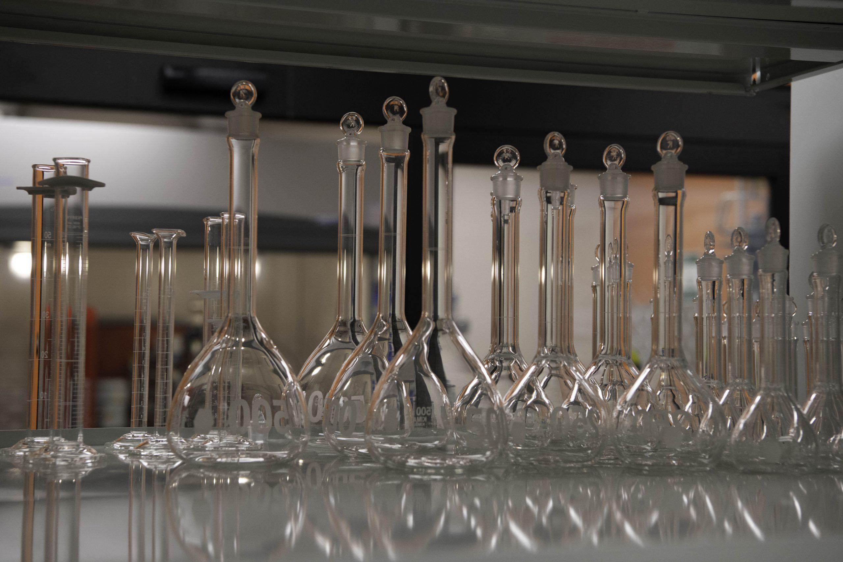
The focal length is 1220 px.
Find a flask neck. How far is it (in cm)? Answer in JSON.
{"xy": [437, 227], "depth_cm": 92.1}
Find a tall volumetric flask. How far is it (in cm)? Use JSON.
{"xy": [437, 353], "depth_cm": 92.2}
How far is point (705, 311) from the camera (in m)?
1.076
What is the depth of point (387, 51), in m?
1.165
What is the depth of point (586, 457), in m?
0.924
